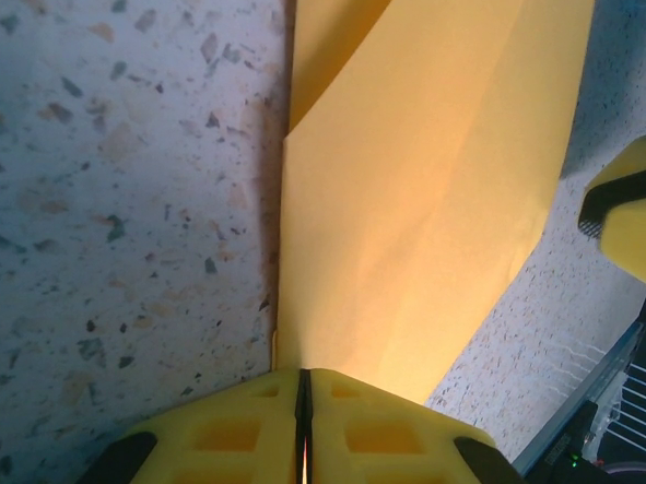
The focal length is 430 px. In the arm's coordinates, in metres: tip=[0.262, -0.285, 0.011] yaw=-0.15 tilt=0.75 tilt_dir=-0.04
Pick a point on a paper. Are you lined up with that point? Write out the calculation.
Paper: pixel (435, 93)
Spot straight below the gripper: (297, 383)
Error right in the image ~ 0.039 m
Error up in the image ~ 0.059 m
Image right, in the arm's axes = (cos(yaw), sin(yaw)) = (cos(-0.15), sin(-0.15)) = (0.989, -0.149)
Image up, in the arm's axes = (-sin(yaw), cos(yaw)) = (0.149, 0.989)
Move = error right * image right + error up * image up = 0.039 * (0.989, -0.149) + 0.059 * (0.149, 0.989) = (0.047, 0.053) m
Target = tip + move = (0.262, -0.285) + (0.047, 0.053) = (0.309, -0.232) m
Length of the move = sqrt(0.047**2 + 0.053**2) = 0.071 m
Lined up (within 0.02 m)? 0.071 >= 0.02, so no
